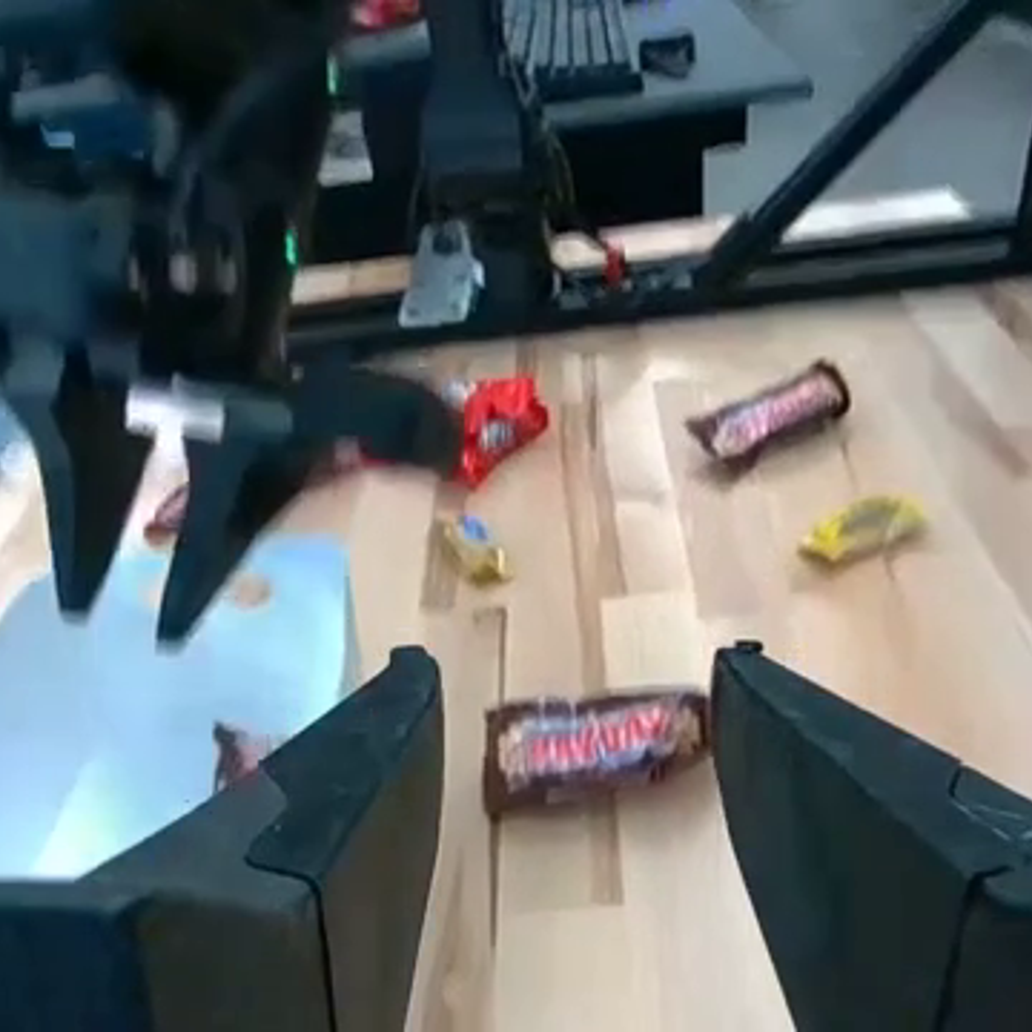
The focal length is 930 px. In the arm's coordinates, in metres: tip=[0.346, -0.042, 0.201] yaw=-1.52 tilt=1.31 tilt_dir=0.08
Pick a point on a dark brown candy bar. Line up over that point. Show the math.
Dark brown candy bar: pixel (574, 746)
Where the gripper would land: below the picture
Error right in the picture ≈ -0.004 m
Error up in the picture ≈ 0.151 m
Picture right, in the arm's axes = (cos(yaw), sin(yaw)) = (cos(-1.52), sin(-1.52)) = (0.051, -0.999)
Picture up, in the arm's axes = (-sin(yaw), cos(yaw)) = (0.999, 0.051)
Move = error right · picture right + error up · picture up = -0.004 · (0.051, -0.999) + 0.151 · (0.999, 0.051) = (0.151, 0.012) m
Goal = tip + move = (0.346, -0.042) + (0.151, 0.012) = (0.497, -0.030) m
Length of the move = √(0.151² + 0.012²) = 0.151 m
Lined up to begin with (within 0.02 m)? 0.151 ≥ 0.02, so no
